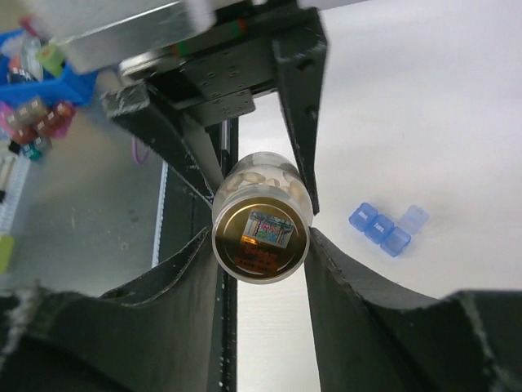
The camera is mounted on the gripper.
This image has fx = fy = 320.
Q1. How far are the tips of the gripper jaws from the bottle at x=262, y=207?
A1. 2.4 centimeters away.

